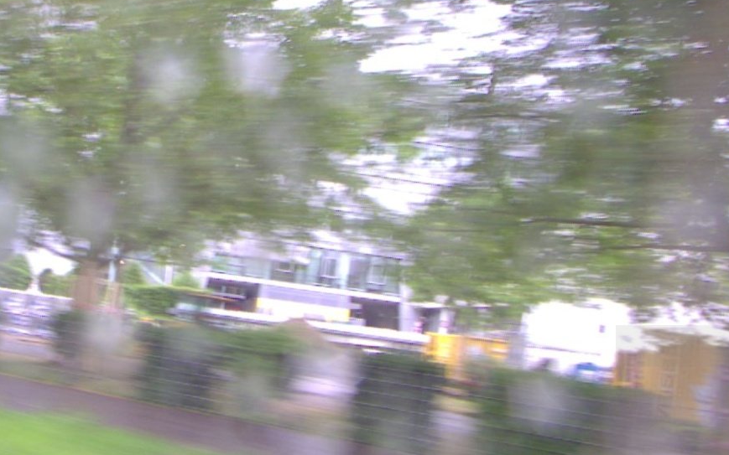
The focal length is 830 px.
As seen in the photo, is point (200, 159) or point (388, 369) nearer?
point (388, 369)

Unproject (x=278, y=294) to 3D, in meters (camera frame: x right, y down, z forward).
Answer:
(-8.24, 6.13, 79.06)

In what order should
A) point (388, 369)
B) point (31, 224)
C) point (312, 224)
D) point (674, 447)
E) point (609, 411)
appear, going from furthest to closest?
point (31, 224) → point (312, 224) → point (388, 369) → point (609, 411) → point (674, 447)

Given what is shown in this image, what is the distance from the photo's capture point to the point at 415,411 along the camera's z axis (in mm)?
13413

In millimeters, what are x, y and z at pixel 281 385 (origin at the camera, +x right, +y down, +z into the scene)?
(-1459, 2683, 14550)

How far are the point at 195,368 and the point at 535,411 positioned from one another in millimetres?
6169

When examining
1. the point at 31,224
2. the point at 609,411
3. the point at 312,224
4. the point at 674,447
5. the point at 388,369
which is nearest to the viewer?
the point at 674,447

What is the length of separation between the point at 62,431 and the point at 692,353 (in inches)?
270

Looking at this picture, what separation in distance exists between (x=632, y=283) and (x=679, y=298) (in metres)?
17.0

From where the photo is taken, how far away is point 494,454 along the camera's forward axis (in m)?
12.8

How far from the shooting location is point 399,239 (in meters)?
16.9

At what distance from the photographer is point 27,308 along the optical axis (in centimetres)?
3606

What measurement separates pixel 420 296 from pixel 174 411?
27414 millimetres

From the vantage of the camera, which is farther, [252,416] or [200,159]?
[200,159]

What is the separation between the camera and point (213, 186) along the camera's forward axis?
1802 centimetres

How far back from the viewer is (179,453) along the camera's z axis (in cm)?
976

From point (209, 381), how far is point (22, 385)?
3.77 metres

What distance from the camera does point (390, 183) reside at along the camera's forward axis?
23.5m

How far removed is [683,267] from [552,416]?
750cm

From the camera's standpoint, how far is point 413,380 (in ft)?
44.1

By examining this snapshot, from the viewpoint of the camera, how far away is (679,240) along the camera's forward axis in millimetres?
5646

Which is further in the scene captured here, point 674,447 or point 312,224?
point 312,224

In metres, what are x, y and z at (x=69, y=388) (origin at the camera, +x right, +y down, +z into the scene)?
(-5.94, 3.10, 15.87)
